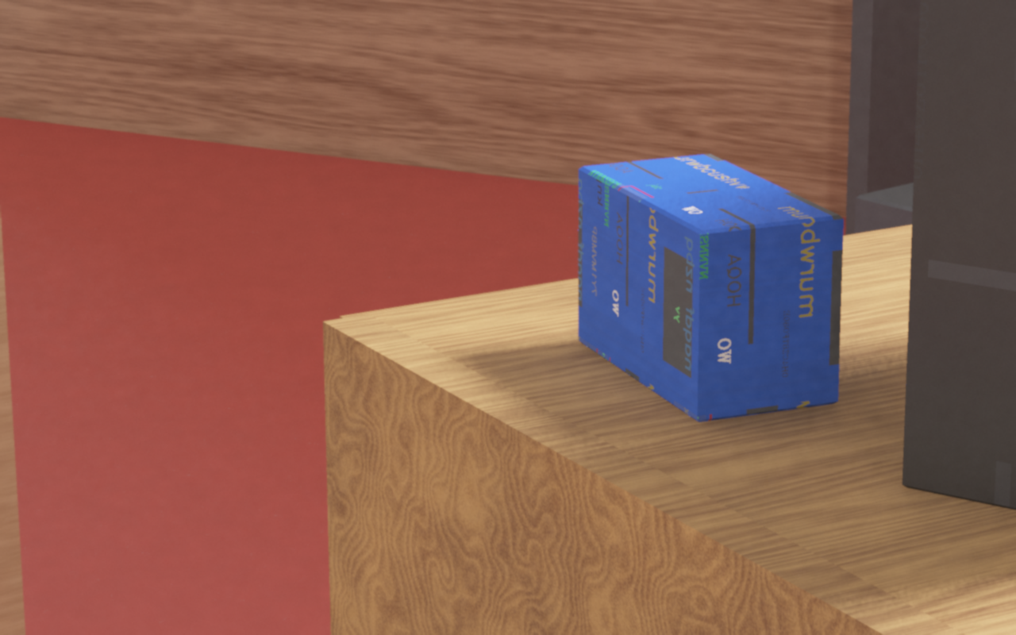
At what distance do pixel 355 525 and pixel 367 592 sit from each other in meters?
0.02

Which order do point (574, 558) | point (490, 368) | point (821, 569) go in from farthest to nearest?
point (490, 368)
point (574, 558)
point (821, 569)

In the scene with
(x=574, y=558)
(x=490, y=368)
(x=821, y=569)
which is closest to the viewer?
(x=821, y=569)

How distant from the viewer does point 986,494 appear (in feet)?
1.90

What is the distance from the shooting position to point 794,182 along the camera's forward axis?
15.818ft

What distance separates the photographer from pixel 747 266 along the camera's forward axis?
628 mm

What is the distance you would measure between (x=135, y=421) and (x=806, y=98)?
154.7 centimetres

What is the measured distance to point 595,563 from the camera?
0.61 meters

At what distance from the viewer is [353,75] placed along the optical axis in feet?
17.04

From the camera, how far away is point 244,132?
5.34 m

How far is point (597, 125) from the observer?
497.6cm

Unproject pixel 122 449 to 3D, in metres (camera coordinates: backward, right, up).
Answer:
(-3.625, -0.509, -0.175)

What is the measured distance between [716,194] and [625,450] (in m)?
0.07

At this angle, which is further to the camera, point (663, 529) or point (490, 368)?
point (490, 368)

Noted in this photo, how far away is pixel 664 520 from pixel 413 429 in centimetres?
11.5

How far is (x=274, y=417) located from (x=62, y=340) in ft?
1.65

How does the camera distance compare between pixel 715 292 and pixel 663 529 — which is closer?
pixel 663 529

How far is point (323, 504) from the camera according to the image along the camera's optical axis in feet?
11.22

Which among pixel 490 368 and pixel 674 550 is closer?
pixel 674 550

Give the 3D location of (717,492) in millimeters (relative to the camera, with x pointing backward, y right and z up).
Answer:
(-590, 45, -38)

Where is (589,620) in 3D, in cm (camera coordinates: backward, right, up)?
(-61.2, 1.8, -6.8)

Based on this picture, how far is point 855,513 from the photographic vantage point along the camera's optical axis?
1.892 feet

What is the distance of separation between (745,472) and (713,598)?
0.148 feet
